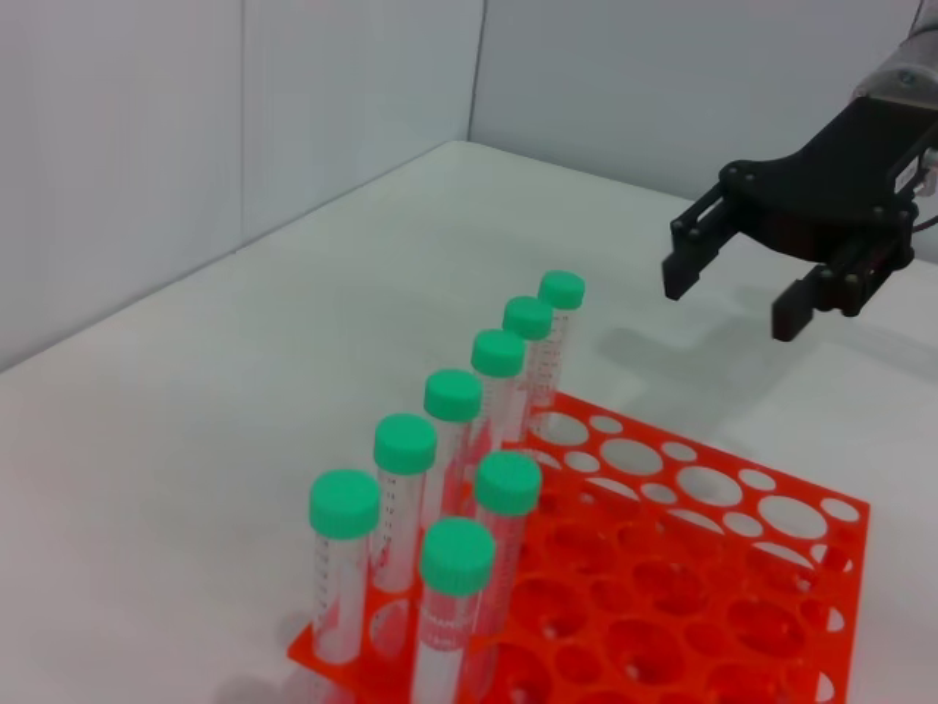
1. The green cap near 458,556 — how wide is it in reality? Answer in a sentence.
A grasp on the green cap near 458,556 requires a jaw opening of about 0.020 m.
